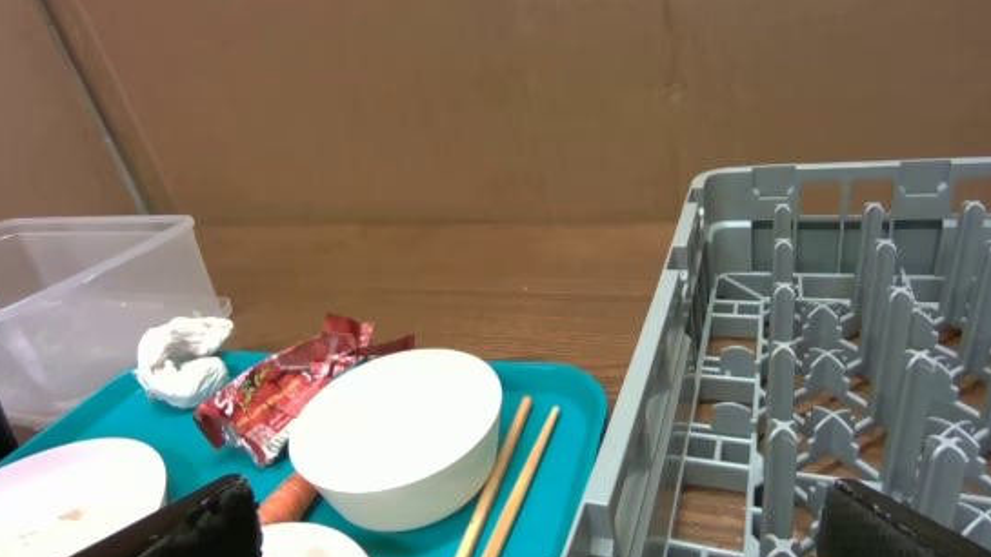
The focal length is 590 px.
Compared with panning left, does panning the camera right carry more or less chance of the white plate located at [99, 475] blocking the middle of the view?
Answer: Less
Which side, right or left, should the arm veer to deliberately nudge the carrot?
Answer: Left
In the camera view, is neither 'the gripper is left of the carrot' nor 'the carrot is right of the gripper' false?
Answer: No
